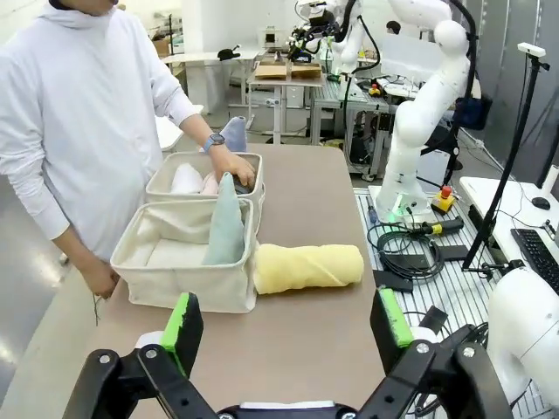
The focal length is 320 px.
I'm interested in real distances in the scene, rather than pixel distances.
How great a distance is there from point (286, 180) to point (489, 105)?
2779 millimetres

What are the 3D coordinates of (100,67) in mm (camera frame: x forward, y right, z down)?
(587, -410, -333)

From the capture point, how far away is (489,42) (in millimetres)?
3156

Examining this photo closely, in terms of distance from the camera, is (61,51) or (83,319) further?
(83,319)

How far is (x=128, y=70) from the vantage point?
674mm

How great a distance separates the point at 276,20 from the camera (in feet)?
13.603

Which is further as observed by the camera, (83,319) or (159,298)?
(83,319)

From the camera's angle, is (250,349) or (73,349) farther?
(73,349)

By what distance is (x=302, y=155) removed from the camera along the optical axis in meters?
1.178

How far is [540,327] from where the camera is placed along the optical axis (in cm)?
31.2

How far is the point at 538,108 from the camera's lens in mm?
2436

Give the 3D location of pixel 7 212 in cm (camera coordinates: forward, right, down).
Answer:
(219.8, -258.0, -0.8)

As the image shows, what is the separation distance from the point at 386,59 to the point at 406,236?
6.433 feet

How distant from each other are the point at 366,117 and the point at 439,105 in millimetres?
1978

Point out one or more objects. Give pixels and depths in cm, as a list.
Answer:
- green cone (225, 223): 63.5 cm
- yellow roll (307, 268): 63.1 cm
- table (306, 350): 55.5 cm

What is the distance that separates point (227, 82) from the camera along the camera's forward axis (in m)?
4.891

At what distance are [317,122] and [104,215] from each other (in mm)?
2060

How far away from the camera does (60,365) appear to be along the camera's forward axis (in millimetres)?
1259
